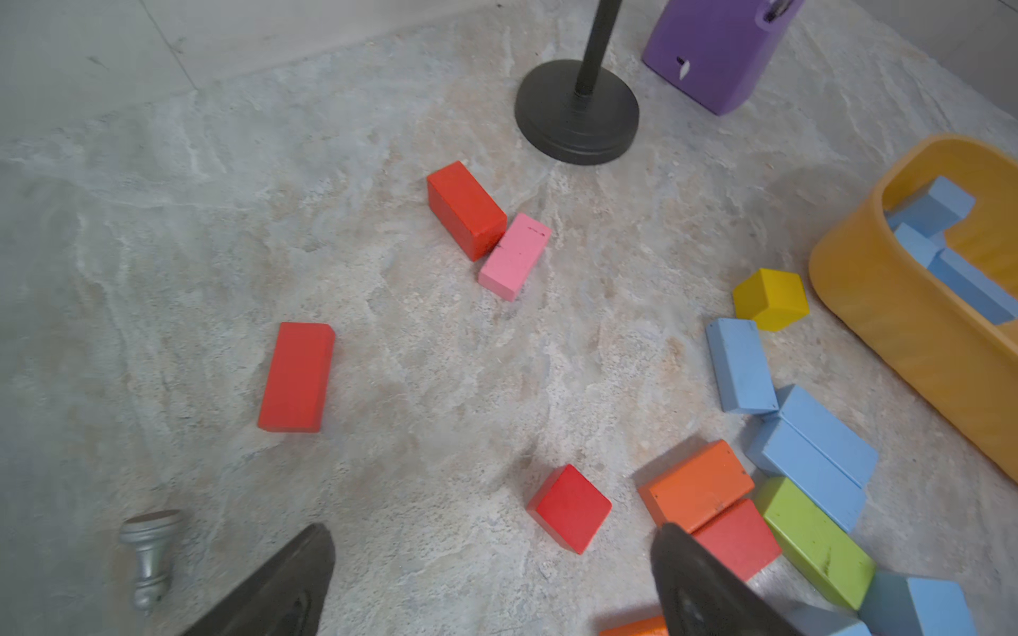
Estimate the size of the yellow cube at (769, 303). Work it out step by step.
True size ≈ 4.3 cm
Edge pixels: (761, 269), (777, 330)
Size in pixels = √((777 − 761)² + (330 − 269)²) = 63 px
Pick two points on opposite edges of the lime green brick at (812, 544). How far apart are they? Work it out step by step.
True size ≈ 3.2 cm
Edge pixels: (793, 564), (834, 523)
Size in pixels = √((834 − 793)² + (564 − 523)²) = 58 px
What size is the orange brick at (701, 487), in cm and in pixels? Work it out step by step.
True size ≈ 6.0 cm
Edge pixels: (653, 518), (740, 463)
Size in pixels = √((740 − 653)² + (518 − 463)²) = 103 px
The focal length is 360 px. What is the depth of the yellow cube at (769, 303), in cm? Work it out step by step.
Distance = focal length × true size ÷ size in pixels = 360 × 4.3 ÷ 63 = 24.6 cm
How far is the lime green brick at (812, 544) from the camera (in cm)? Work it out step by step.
Distance = focal length × true size ÷ size in pixels = 360 × 3.2 ÷ 58 = 19.9 cm
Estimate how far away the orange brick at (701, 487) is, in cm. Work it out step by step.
Distance = focal length × true size ÷ size in pixels = 360 × 6.0 ÷ 103 = 21.0 cm
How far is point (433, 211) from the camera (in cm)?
26.7
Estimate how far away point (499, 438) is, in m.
0.212
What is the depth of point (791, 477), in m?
0.205
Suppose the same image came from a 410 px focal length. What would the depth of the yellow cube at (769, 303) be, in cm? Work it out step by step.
Distance = focal length × true size ÷ size in pixels = 410 × 4.3 ÷ 63 = 28.0 cm
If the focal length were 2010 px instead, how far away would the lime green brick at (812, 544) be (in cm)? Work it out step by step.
Distance = focal length × true size ÷ size in pixels = 2010 × 3.2 ÷ 58 = 110.9 cm
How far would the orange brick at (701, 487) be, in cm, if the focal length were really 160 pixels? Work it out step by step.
Distance = focal length × true size ÷ size in pixels = 160 × 6.0 ÷ 103 = 9.3 cm
